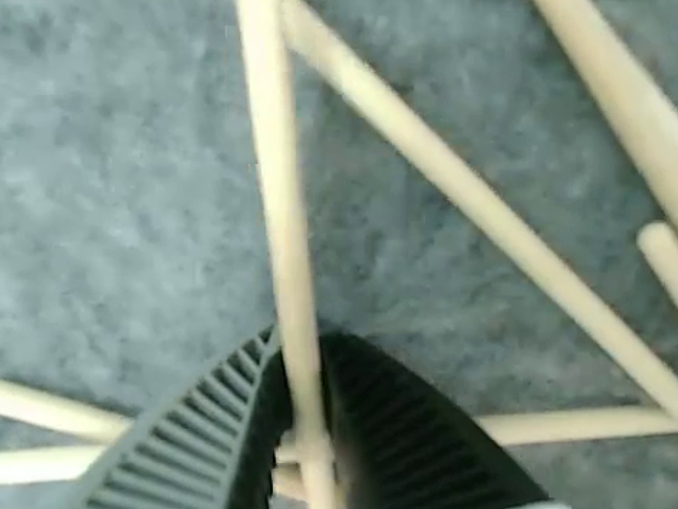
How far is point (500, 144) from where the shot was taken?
11.4 cm

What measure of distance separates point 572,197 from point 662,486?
7.0cm

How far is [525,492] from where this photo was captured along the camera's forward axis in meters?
0.09

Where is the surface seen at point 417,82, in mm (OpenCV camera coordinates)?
(13, -29, 110)

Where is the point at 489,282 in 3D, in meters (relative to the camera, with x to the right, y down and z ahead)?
(0.029, 0.005, 0.124)

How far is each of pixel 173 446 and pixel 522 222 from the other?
7.0cm

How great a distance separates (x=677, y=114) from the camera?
109 mm

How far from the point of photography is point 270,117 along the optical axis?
0.10 metres

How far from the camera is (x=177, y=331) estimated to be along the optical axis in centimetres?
12.8

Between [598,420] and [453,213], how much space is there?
2.12 inches

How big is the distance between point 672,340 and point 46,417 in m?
0.13

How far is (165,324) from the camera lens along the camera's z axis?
12.8cm

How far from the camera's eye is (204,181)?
118mm

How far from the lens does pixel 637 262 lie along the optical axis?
0.12m

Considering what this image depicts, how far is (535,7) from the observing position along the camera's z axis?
0.346 ft

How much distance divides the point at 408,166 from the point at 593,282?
42mm

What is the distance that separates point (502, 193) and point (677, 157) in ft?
0.10

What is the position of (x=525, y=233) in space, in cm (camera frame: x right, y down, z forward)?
(3.4, -0.4, 11.6)
